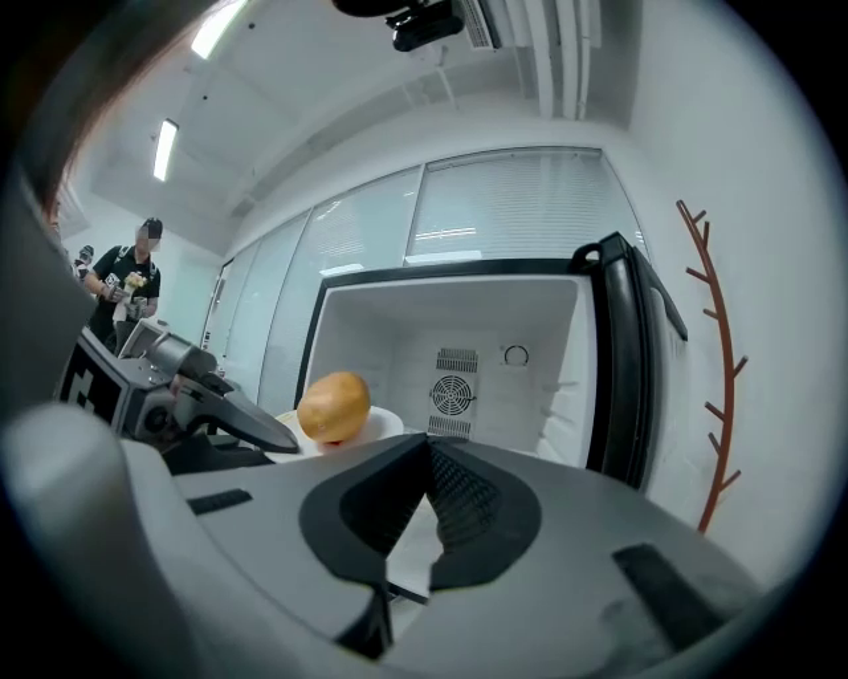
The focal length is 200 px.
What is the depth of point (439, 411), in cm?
40.1
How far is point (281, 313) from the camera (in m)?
1.266
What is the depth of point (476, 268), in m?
0.219
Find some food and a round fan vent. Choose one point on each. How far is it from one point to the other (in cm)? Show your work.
Food: at (334, 406), depth ~ 15.8 cm
Round fan vent: at (452, 393), depth ~ 39.9 cm
Gap in the image plane ~ 14.4 cm
Depth gap = 39.9 - 15.8 = 24.1 cm
Total distance = sqrt(gap in the image plane**2 + depth gap**2) = sqrt(14.4**2 + 24.1**2) = 28.1 cm
